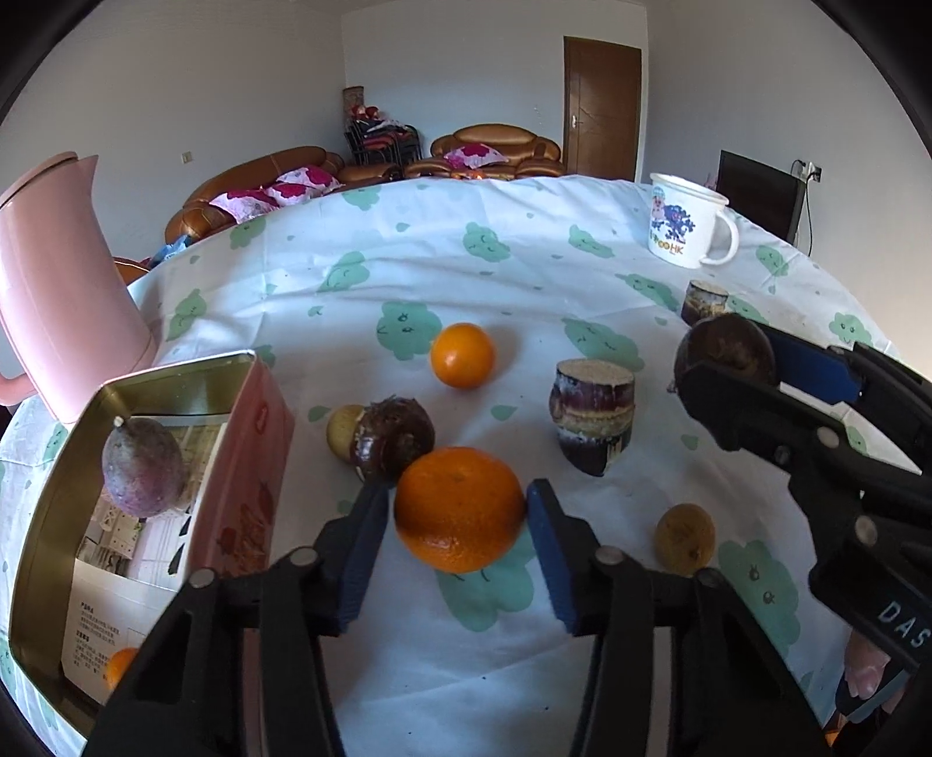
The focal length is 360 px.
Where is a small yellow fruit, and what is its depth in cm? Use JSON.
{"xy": [340, 431], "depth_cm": 15.2}
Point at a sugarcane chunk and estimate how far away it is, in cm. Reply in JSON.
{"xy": [595, 417], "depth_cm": 13.9}
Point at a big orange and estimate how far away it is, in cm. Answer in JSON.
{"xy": [460, 508], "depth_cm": 10.8}
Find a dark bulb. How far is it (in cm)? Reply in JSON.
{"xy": [392, 440], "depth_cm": 13.5}
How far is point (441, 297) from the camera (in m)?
0.265
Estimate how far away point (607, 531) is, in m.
0.131
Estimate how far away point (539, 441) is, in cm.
16.6
